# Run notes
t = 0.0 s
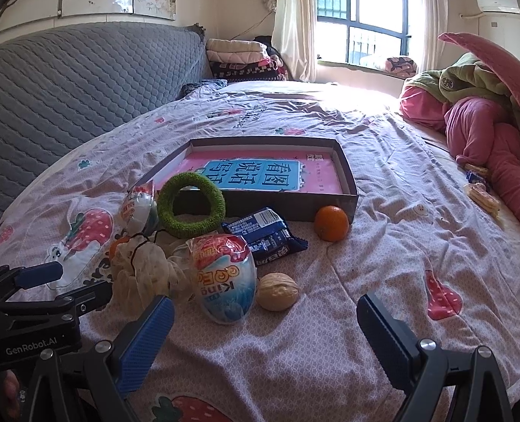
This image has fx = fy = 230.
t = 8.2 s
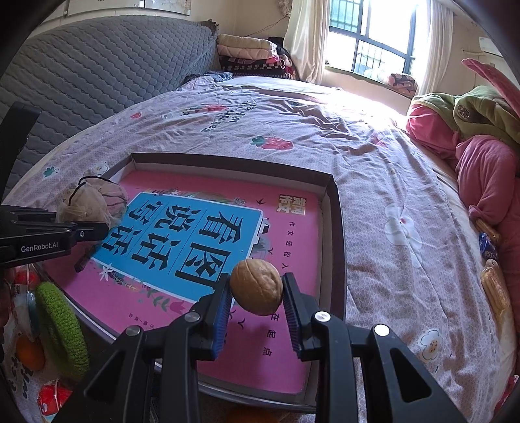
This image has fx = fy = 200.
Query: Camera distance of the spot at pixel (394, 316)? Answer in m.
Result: 0.131 m
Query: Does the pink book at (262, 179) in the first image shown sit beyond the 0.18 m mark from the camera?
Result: yep
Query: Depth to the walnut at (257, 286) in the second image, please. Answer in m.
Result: 0.100 m
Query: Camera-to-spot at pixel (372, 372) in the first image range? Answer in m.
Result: 0.121 m
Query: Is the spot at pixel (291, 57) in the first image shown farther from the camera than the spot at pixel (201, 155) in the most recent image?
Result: yep
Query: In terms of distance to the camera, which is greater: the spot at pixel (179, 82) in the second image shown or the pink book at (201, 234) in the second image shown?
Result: the spot at pixel (179, 82) in the second image shown
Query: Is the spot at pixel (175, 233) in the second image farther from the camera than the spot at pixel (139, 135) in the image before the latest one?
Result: nope
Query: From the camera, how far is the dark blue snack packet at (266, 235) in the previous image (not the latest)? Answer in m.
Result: 0.214 m
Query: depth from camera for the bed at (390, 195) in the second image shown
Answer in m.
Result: 0.250 m
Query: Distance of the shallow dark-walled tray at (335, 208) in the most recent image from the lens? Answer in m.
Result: 0.185 m
